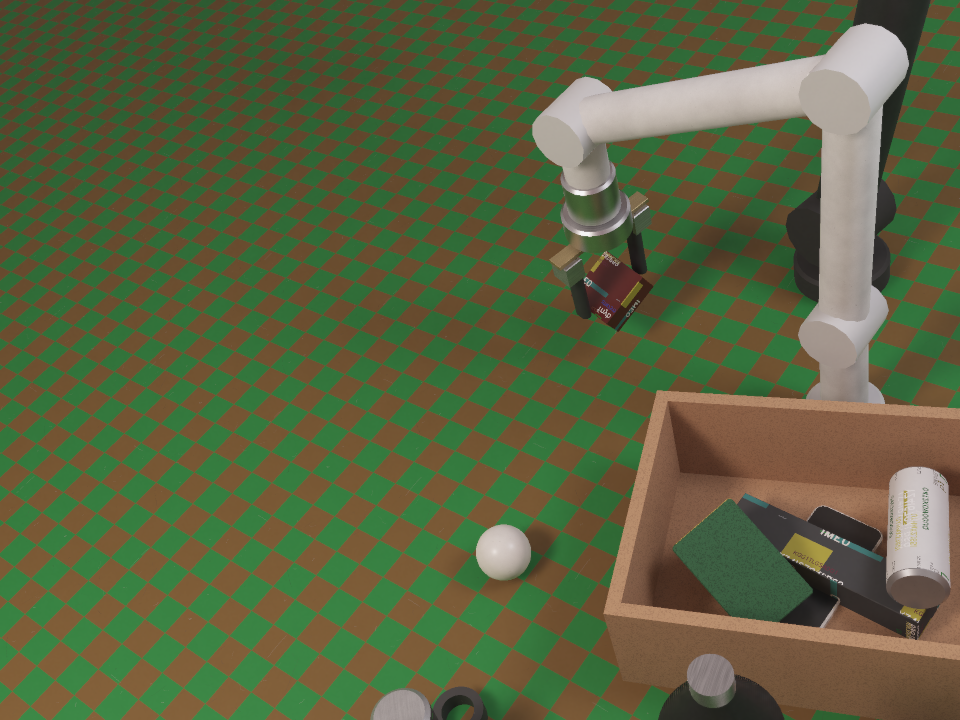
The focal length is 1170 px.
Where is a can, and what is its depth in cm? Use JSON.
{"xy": [918, 538], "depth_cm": 103.5}
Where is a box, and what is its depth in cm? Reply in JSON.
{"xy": [837, 568], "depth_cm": 108.8}
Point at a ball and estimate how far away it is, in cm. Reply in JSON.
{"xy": [503, 552], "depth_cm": 117.2}
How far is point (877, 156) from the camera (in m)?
0.98
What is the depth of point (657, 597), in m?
1.15
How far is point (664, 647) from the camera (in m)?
1.03
